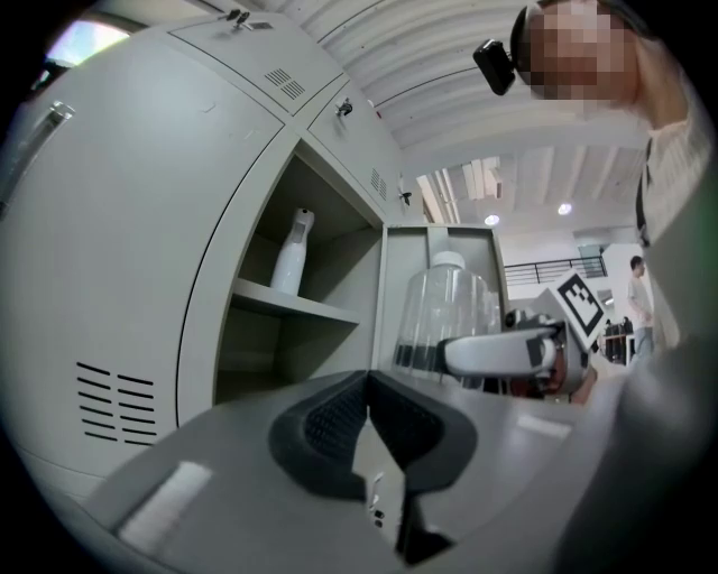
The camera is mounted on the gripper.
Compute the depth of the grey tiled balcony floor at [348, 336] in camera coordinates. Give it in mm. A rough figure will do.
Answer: not in this picture
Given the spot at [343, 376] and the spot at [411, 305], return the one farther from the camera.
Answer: the spot at [411, 305]
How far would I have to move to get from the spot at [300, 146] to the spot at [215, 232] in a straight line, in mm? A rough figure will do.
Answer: 189 millimeters
